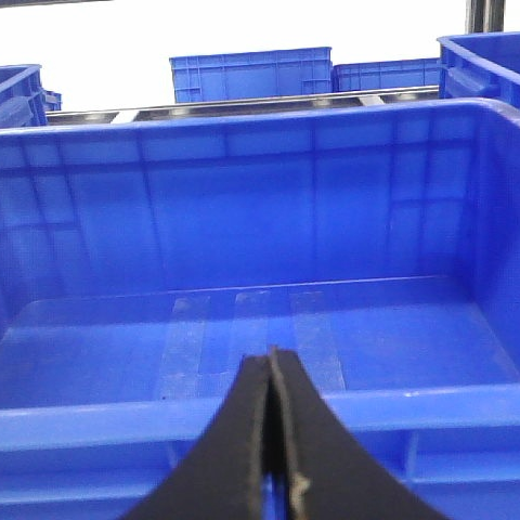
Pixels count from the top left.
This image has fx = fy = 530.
side-to-side offset of the blue crate at [418, 246] from fingertips
Options: 13.5 cm left | 13.5 cm right
13.5 cm right
Forward gap along the gripper's axis between gripper tips and the blue crate at [418, 246]?
Options: 21.7 cm | 13.6 cm | 34.9 cm
34.9 cm
